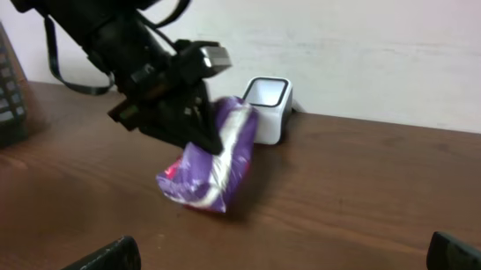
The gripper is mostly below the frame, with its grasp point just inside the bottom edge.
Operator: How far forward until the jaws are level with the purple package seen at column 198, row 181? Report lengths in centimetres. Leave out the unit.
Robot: 19
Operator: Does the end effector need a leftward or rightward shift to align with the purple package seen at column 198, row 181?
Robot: left
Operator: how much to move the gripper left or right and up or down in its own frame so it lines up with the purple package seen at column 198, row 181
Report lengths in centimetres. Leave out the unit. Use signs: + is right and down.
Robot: [-9, 8]
